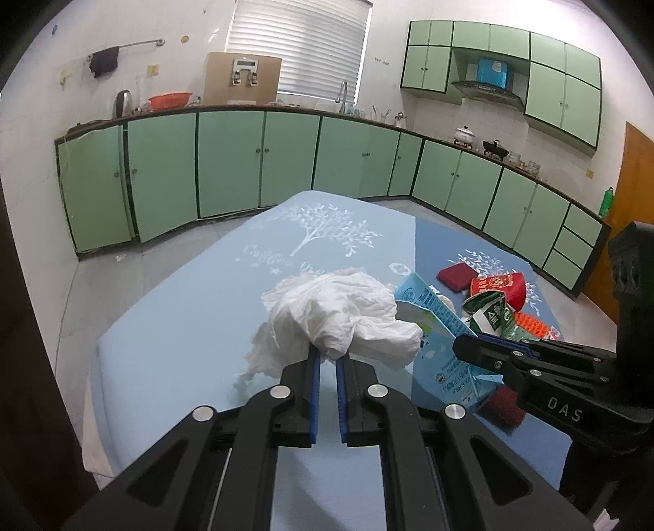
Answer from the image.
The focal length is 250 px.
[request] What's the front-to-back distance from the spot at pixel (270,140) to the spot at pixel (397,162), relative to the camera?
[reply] 2.6ft
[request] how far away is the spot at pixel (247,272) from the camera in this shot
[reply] 1.0ft
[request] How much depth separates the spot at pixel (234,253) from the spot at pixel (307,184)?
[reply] 4.8ft
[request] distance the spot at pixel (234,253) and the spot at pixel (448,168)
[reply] 8.3ft
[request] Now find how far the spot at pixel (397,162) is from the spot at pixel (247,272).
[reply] 7.8ft
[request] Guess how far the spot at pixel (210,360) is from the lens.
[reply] 0.6ft
